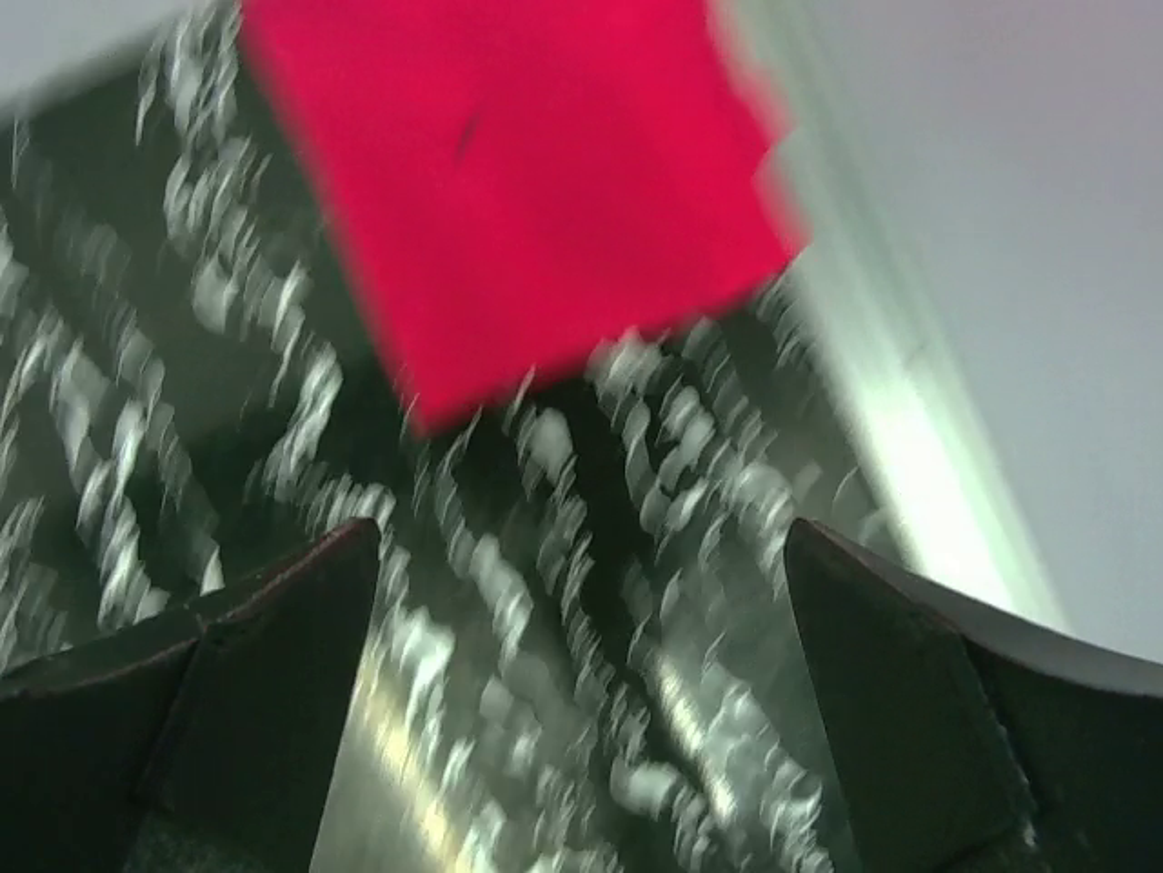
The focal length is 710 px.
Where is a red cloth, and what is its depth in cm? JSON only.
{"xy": [531, 168], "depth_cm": 36.7}
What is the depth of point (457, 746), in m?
0.375
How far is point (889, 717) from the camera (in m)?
0.101
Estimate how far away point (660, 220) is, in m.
0.367
